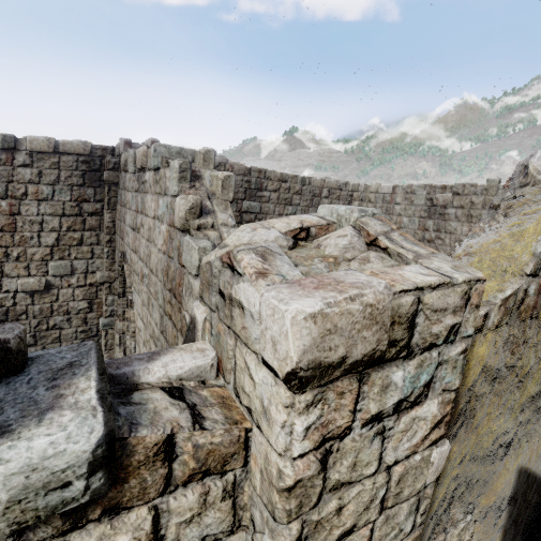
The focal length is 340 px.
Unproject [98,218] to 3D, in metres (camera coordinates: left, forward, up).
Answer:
(4.98, 9.87, 1.53)

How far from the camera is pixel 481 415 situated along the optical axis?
3028mm

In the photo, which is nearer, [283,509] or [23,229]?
[283,509]

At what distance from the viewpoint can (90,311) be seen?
10.5 metres

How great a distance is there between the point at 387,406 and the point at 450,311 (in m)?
0.62

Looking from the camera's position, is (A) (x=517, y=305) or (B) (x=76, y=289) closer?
(A) (x=517, y=305)

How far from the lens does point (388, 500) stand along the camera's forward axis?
210cm

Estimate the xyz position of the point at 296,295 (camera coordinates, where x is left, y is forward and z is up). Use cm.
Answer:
(-11, 145, -10)

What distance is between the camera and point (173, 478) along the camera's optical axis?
166 centimetres

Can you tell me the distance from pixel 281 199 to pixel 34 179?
7642 millimetres

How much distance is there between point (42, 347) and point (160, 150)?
26.3ft

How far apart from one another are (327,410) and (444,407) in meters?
0.99

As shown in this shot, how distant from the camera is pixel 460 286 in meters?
1.86

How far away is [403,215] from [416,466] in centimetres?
1179

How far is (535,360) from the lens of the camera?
3.37 meters

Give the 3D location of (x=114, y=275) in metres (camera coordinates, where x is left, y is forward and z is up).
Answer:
(4.63, 10.17, -0.15)

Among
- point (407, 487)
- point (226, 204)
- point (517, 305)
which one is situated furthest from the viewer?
point (226, 204)

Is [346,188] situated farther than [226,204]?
Yes

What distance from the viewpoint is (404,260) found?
2.18m

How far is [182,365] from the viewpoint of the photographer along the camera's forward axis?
2070 mm

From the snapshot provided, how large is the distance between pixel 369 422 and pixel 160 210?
14.8 ft

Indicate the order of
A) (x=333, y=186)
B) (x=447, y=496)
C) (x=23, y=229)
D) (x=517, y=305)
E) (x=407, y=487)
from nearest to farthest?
(x=407, y=487) < (x=517, y=305) < (x=447, y=496) < (x=23, y=229) < (x=333, y=186)

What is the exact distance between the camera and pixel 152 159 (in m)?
5.28
